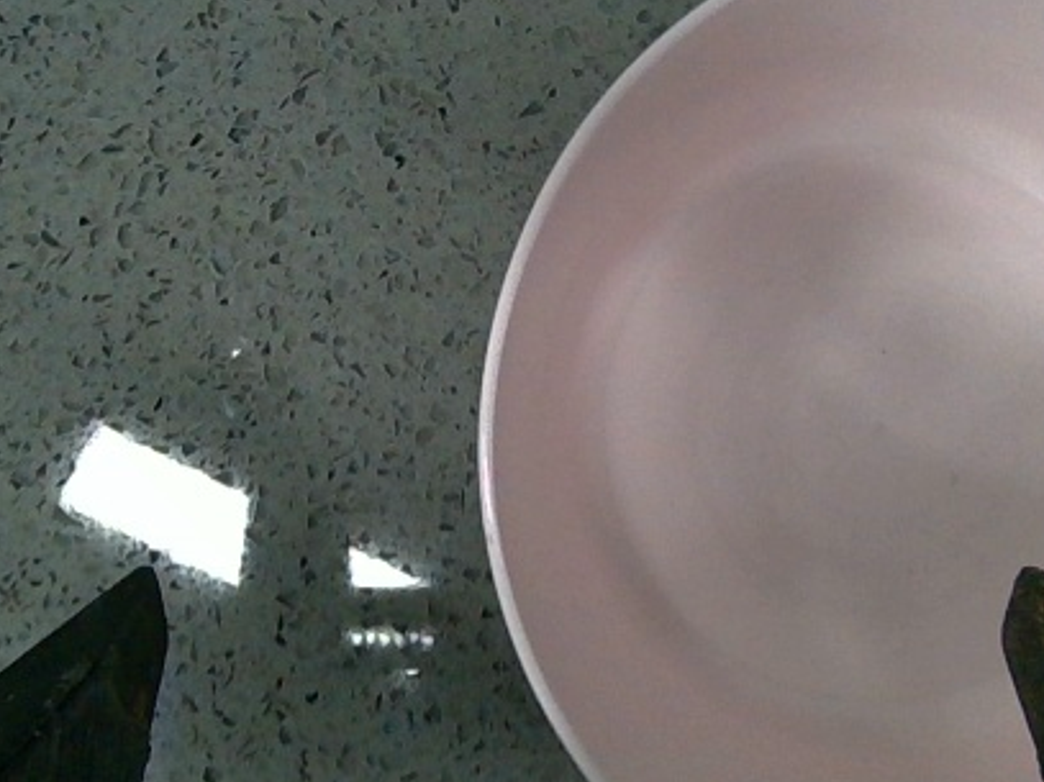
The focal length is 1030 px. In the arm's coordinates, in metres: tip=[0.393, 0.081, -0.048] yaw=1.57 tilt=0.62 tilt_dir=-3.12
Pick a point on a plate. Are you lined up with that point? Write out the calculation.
Plate: pixel (901, 303)
Spot straight below the gripper: (561, 591)
Offset right in the image ≈ 0.052 m
Offset up in the image ≈ 0.037 m
Image right, in the arm's axes = (cos(yaw), sin(yaw)) = (cos(1.57), sin(1.57)) = (0.001, 1.000)
Image up, in the arm's axes = (-sin(yaw), cos(yaw)) = (-1.000, 0.001)
Move = offset right · image right + offset up · image up = 0.052 · (0.001, 1.000) + 0.037 · (-1.000, 0.001) = (-0.037, 0.052) m
Goal = tip + move = (0.393, 0.081) + (-0.037, 0.052) = (0.356, 0.133) m
Distance to move = √((-0.037)² + 0.052²) = 0.064 m
Lined up (within 0.02 m)? 0.064 ≥ 0.02, so no
